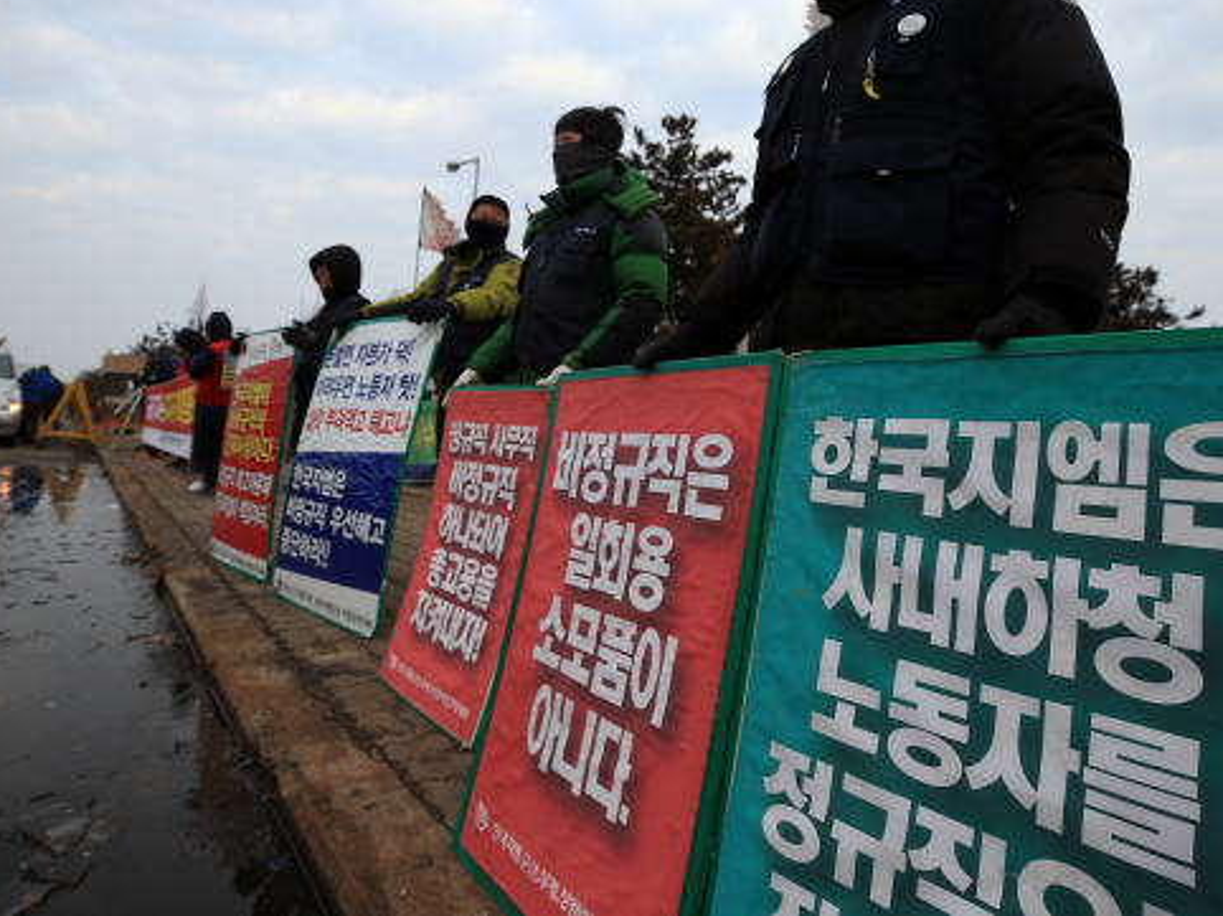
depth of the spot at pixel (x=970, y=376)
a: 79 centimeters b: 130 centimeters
b
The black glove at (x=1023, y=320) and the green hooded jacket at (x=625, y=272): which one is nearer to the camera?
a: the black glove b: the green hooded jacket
a
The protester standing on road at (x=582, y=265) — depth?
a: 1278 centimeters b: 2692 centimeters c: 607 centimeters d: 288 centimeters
d
